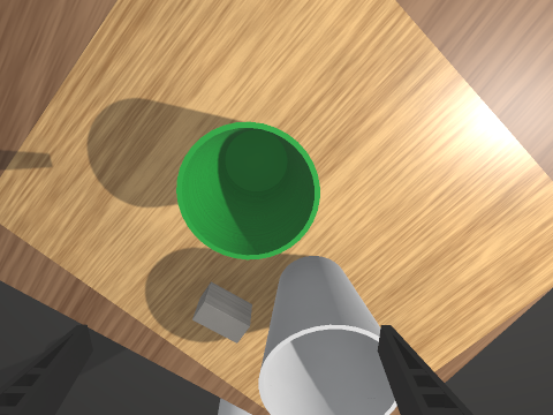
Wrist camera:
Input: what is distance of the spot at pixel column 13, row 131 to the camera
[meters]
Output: 0.270
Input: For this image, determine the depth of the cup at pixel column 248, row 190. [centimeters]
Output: 28.1
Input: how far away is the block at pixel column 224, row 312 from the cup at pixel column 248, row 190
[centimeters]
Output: 10.3
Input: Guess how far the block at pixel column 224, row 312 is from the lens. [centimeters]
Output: 28.7
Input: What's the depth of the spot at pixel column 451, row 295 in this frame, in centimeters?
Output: 32.0
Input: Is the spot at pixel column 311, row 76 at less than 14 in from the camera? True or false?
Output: True.
